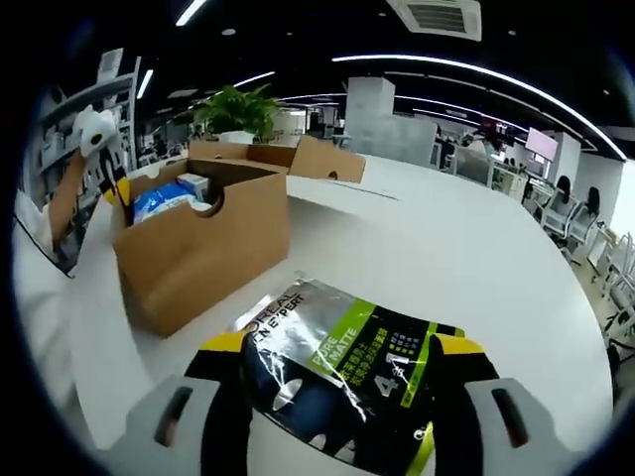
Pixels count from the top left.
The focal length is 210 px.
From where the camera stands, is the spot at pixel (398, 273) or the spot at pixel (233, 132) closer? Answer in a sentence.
Looking at the spot at pixel (398, 273) and the spot at pixel (233, 132), the camera sits closer to the spot at pixel (398, 273).
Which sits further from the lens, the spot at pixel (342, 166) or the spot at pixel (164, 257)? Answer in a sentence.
In terms of distance to the camera, between the spot at pixel (164, 257) and the spot at pixel (342, 166) the larger belongs to the spot at pixel (342, 166).
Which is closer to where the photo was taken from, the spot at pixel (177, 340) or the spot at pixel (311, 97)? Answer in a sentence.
In the comparison between the spot at pixel (177, 340) and the spot at pixel (311, 97), the closer to the camera is the spot at pixel (177, 340).
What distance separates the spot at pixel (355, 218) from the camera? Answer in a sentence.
The spot at pixel (355, 218) appears at a camera distance of 315 mm.
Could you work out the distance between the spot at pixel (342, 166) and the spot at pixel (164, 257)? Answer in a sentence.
The 3D distance between the spot at pixel (342, 166) and the spot at pixel (164, 257) comes to 215 mm.
